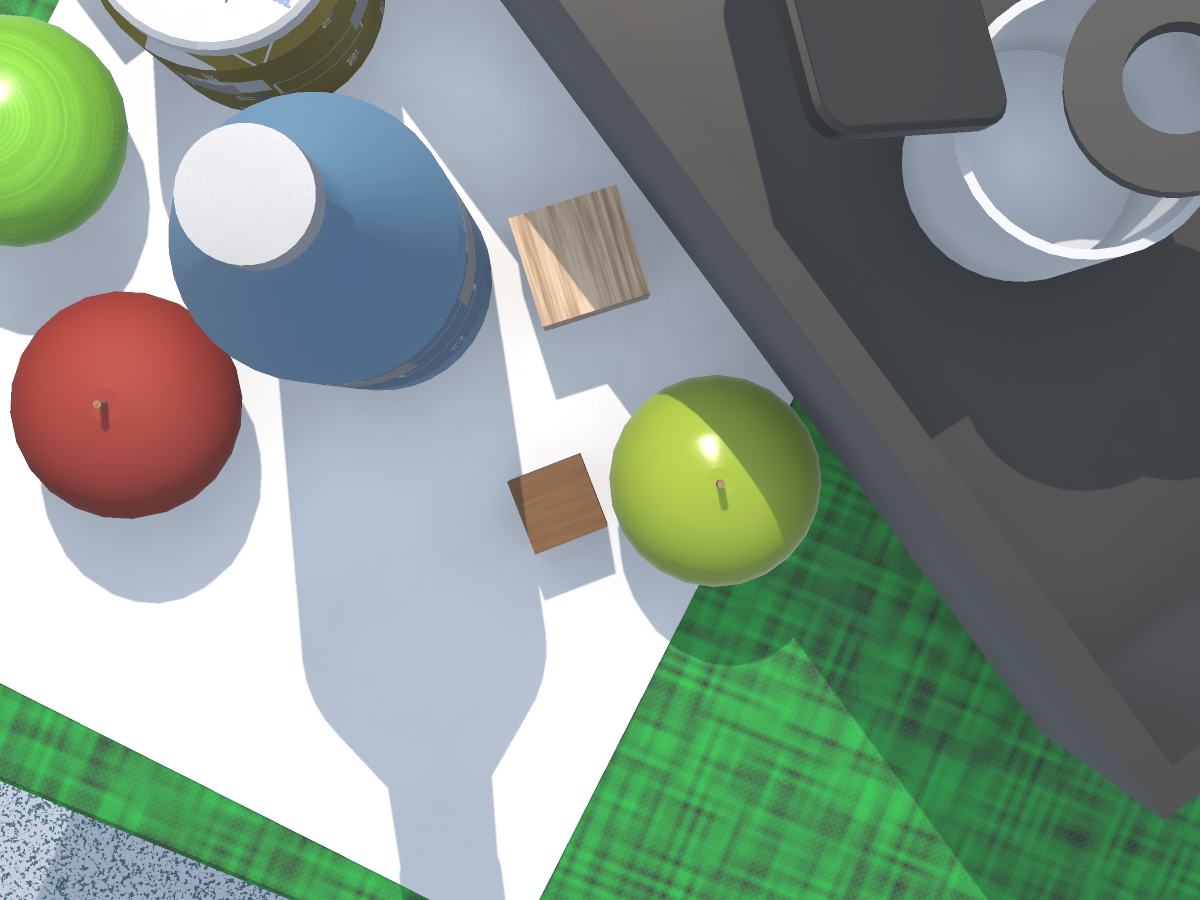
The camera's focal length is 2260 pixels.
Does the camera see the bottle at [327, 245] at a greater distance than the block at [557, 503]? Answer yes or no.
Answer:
No.
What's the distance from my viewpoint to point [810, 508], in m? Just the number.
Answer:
0.732
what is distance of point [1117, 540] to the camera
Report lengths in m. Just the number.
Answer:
0.776
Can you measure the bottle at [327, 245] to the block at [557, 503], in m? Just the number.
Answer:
0.250
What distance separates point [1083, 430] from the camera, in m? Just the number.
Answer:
0.775
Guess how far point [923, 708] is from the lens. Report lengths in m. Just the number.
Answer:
0.781
